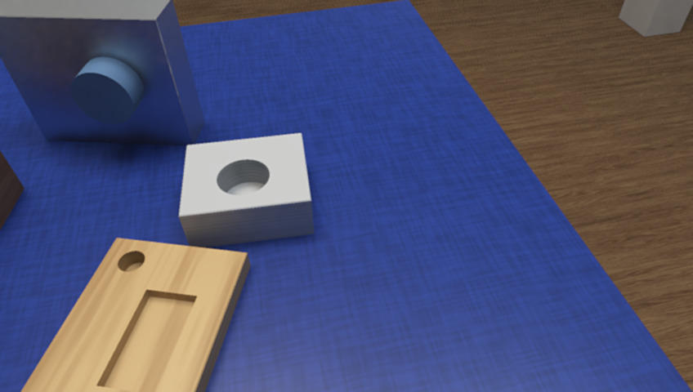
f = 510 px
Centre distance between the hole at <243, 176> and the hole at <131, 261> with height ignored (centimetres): 6 cm
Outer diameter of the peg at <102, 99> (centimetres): 3 cm
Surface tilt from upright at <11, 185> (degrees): 0°
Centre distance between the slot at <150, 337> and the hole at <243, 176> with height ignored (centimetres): 8 cm
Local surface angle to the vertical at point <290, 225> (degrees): 0°
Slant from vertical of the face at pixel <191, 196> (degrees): 90°
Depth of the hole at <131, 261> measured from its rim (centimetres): 1 cm
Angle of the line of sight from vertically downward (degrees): 45°
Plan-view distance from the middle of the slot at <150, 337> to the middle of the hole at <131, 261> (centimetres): 4 cm
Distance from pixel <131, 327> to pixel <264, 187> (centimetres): 8 cm
